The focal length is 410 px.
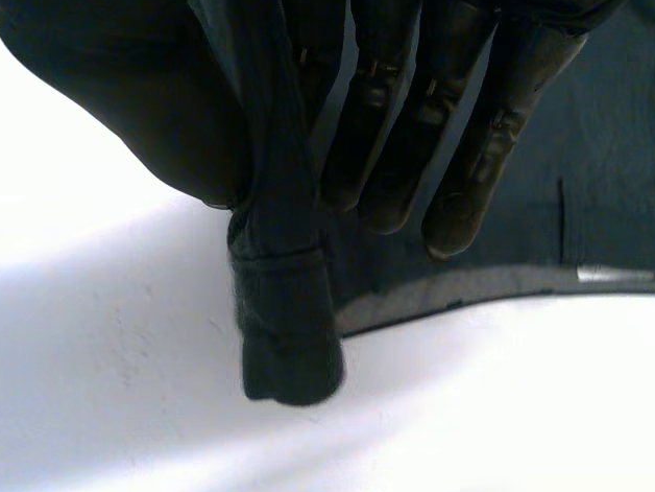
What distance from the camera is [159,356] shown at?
0.226 m

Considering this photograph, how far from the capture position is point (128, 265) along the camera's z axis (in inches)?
8.98

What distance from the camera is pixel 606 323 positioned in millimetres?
264

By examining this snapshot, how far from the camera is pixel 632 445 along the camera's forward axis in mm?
259

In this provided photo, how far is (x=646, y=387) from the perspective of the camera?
0.872ft

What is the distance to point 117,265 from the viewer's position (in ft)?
0.746
